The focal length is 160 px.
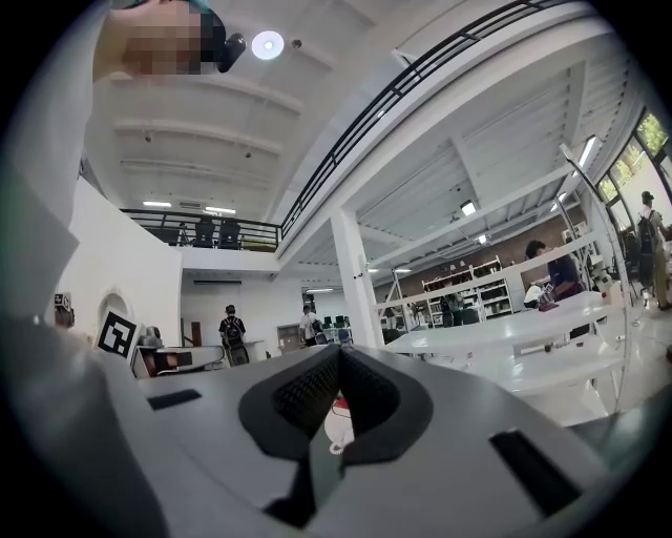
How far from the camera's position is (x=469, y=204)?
187.3cm

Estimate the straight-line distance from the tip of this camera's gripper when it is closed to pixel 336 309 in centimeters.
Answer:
577.5

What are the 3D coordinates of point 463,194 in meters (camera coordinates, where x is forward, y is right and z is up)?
(2.169, 2.057, 1.244)

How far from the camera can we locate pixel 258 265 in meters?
3.406

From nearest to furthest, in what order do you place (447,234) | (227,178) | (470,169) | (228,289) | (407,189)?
(447,234), (470,169), (407,189), (228,289), (227,178)

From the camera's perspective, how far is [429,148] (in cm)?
111.6

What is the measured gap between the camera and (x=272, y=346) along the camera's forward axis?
13.246 feet

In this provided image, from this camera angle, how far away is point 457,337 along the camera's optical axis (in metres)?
1.084

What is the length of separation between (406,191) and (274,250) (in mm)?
3367

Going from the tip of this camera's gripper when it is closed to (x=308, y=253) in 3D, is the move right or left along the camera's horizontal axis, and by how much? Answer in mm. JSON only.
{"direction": "left", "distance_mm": 738}

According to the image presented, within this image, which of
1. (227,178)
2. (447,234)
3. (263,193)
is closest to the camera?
(447,234)

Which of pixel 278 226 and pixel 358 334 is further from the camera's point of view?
pixel 278 226

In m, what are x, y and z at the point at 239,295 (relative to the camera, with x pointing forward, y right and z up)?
(3.956, -2.837, -0.764)

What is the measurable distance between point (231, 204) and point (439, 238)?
7.211 meters

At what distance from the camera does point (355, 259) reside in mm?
1682

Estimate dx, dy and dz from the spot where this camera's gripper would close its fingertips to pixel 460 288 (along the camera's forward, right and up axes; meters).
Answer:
(0.825, 0.809, -0.083)

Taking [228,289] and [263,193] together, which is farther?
[263,193]

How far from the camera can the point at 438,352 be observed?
1.020 m

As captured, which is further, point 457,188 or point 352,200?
point 457,188

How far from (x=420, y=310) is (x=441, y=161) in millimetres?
5189

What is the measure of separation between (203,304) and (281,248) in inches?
107.23

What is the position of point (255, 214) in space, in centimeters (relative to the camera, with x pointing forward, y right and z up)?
(594.2, -357.1, 221.5)

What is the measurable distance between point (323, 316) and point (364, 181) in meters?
4.713

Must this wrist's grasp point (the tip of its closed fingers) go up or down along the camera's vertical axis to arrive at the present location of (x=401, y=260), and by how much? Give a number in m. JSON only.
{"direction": "up", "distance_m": 0.146}

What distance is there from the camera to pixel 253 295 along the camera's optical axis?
164.14 inches

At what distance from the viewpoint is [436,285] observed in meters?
4.873

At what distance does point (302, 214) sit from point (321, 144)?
2.432m
